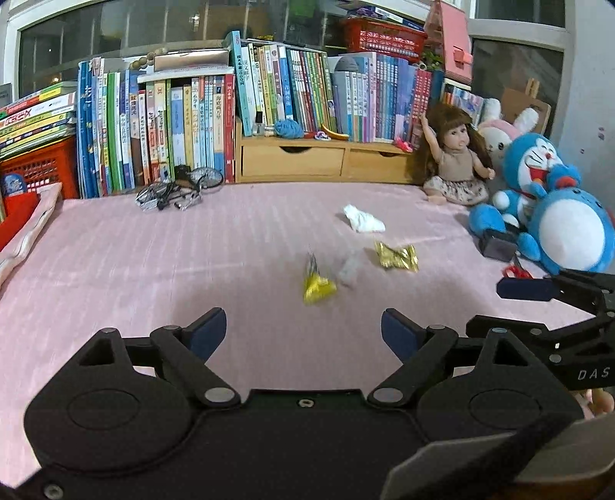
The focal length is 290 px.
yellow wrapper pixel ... (318, 286)
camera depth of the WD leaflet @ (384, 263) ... Not in frame
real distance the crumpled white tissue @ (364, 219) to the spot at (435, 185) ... 31 cm
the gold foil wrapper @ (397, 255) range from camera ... 37 cm
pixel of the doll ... (456, 165)
